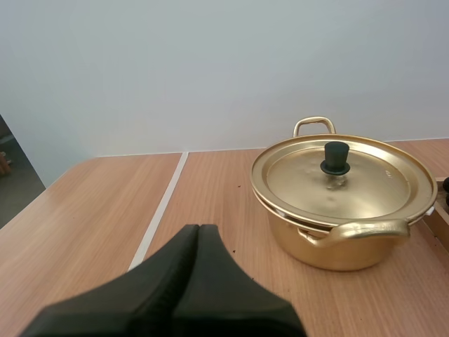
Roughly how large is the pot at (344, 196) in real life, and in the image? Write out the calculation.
True size ≈ 16.6 cm
Edge pixels: (293, 135), (390, 251)
Size in pixels = √((390 − 293)² + (251 − 135)²) = 151 px
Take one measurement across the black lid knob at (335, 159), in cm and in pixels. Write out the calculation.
True size ≈ 3.3 cm
Edge pixels: (335, 141), (335, 175)
Size in pixels = 175 − 141 = 34 px
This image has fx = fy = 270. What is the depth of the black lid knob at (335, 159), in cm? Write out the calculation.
Depth = focal length × true size ÷ size in pixels = 270 × 3.3 ÷ 34 = 26.2 cm
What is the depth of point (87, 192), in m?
0.424
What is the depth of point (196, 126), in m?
0.484
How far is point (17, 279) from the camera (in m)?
0.289
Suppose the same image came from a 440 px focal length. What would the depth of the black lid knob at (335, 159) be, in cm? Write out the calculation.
Depth = focal length × true size ÷ size in pixels = 440 × 3.3 ÷ 34 = 42.7 cm
